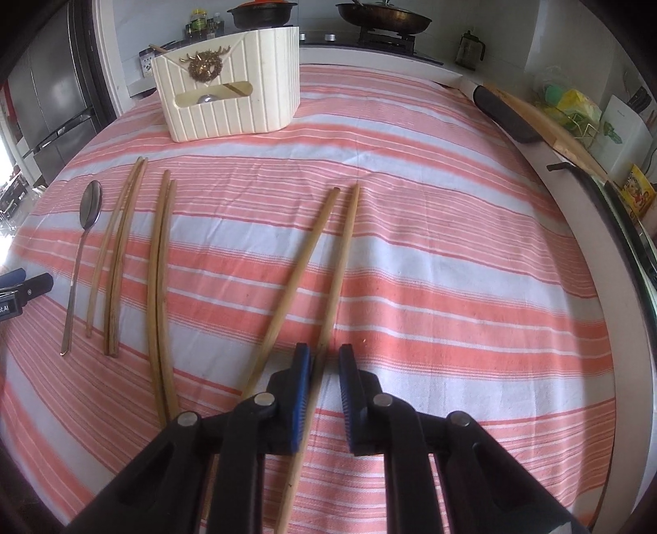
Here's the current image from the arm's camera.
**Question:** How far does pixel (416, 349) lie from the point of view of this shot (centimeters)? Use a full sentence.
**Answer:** The range from the camera to pixel (416, 349) is 12.8 cm.

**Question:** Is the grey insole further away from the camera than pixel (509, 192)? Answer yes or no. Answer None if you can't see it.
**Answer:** None

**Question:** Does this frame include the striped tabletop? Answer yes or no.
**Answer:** Yes.

